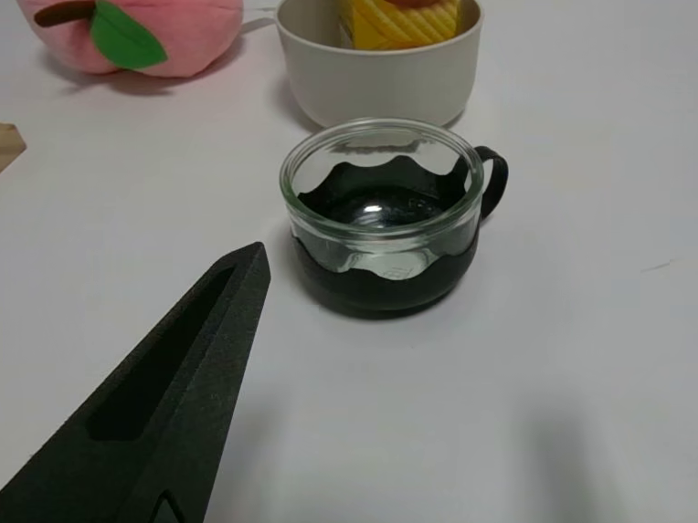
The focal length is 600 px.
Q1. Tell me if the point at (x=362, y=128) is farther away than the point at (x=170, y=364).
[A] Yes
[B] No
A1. A

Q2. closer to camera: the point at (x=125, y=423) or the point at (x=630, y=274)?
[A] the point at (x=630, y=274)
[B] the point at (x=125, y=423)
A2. B

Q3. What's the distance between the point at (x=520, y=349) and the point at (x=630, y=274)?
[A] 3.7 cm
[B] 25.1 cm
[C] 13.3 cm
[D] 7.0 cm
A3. D

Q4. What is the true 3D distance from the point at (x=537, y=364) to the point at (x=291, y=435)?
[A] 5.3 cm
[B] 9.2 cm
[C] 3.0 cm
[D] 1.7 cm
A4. B

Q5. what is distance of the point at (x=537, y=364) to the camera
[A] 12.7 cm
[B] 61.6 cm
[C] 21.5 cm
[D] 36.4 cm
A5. C

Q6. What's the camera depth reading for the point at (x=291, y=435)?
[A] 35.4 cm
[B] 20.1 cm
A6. B

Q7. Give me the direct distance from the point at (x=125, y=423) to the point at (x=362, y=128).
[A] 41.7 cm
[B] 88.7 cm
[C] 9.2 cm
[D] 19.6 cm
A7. D

